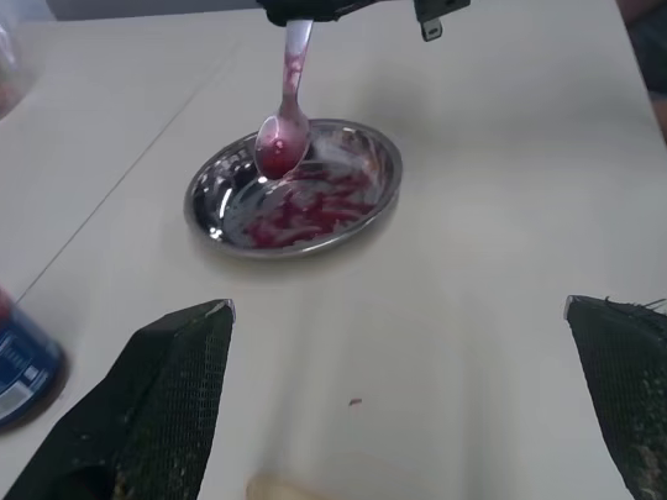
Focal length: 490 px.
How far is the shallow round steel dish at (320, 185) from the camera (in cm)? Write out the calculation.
True size ≈ 13.8 cm
Edges: (185, 214), (400, 168)
Apparent size = √((400 − 185)² + (214 − 168)²) = 220 px
Distance = focal length × true size / apparent size = 490 × 13.8 / 220 = 30.7 cm
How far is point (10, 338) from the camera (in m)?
0.219
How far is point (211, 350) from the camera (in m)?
0.090
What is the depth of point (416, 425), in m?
0.213
